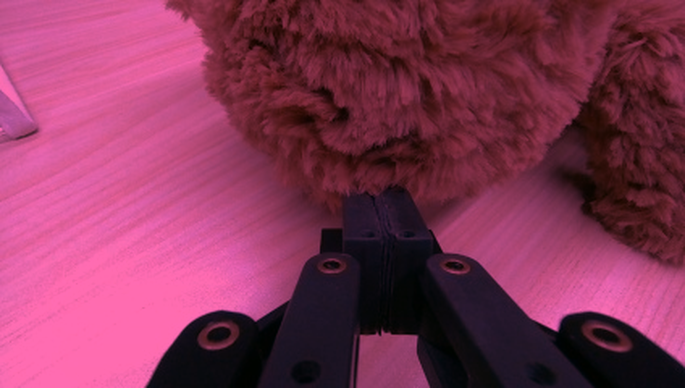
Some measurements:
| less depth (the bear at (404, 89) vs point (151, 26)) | The bear at (404, 89). |
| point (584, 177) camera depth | 17 centimeters. |
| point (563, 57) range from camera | 8 centimeters. |
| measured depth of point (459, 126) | 11 centimeters. |
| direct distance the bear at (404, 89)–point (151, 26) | 22 centimeters. |
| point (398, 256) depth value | 8 centimeters. |
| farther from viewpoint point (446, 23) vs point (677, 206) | Point (677, 206). |
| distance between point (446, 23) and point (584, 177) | 12 centimeters. |
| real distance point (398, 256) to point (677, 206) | 12 centimeters. |
